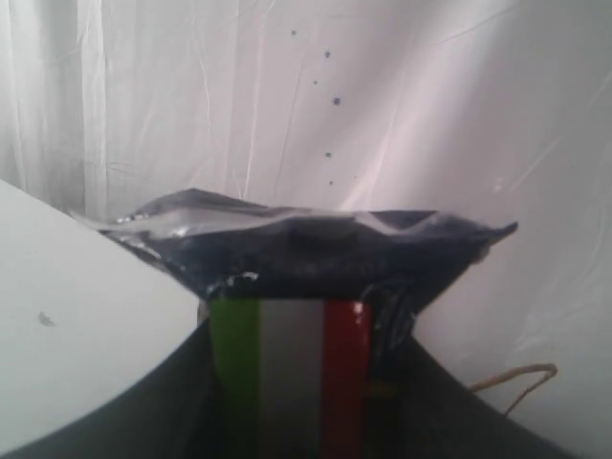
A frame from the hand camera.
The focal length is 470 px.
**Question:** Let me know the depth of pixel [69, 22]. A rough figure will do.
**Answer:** It's roughly 0.96 metres from the lens.

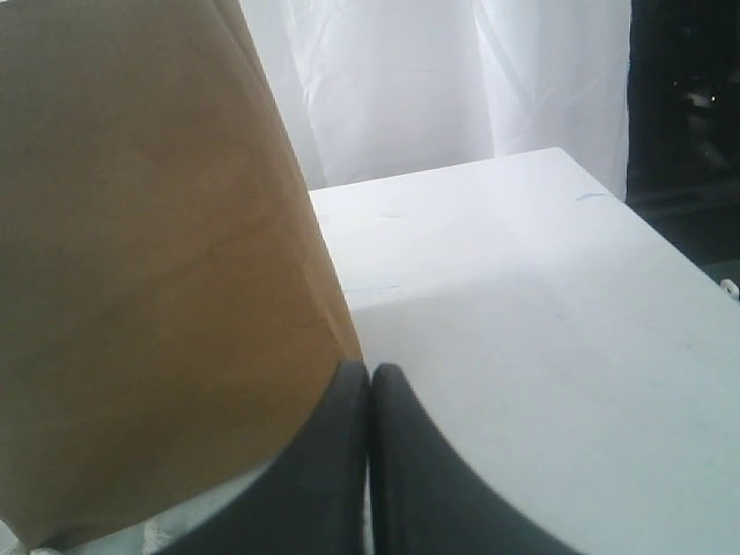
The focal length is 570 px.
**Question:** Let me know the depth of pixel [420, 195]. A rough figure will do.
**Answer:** It's roughly 0.68 metres from the lens.

